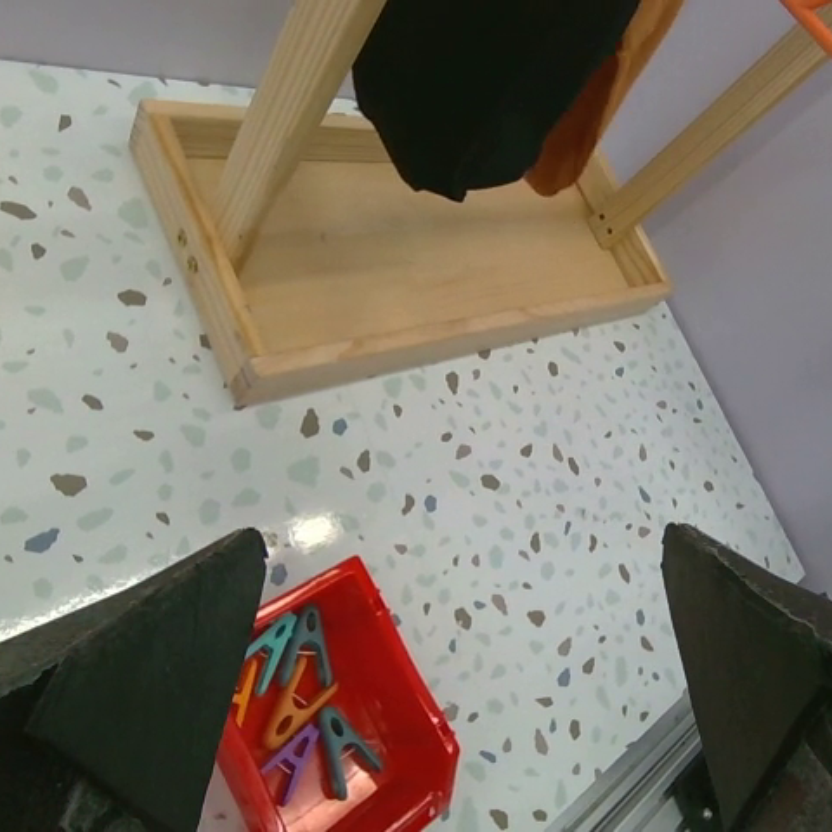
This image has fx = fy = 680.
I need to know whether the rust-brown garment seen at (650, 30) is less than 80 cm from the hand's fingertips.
Yes.

